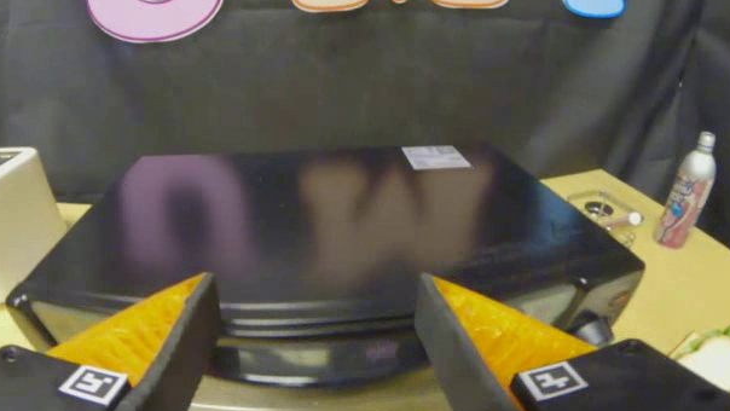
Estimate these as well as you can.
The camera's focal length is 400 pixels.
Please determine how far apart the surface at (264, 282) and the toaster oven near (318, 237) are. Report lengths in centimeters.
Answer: 4.6
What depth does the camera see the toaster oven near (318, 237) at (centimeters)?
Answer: 21.1
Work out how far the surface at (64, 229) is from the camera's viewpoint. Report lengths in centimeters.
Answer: 45.1
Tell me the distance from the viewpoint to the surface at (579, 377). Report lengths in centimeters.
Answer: 7.3
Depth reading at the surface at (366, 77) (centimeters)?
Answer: 56.4
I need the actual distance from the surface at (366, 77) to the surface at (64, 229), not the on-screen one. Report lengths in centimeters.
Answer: 52.4
